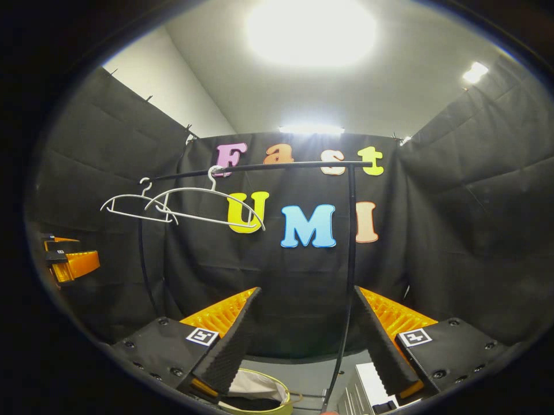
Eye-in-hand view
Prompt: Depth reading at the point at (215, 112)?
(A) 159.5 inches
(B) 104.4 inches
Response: (B)

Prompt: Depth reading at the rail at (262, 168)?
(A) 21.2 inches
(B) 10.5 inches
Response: (A)

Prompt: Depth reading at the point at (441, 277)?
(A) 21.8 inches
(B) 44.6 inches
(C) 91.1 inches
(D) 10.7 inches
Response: (A)

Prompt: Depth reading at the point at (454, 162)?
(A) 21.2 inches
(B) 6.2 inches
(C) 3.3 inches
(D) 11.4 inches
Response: (A)

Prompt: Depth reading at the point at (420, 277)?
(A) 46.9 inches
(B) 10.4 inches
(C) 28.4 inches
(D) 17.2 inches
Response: (C)

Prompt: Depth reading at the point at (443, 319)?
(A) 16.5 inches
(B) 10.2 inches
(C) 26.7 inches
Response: (A)

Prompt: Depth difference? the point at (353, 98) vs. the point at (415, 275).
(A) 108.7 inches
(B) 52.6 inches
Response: (B)

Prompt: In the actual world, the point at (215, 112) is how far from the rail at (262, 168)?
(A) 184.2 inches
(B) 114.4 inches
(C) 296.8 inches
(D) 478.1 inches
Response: (B)

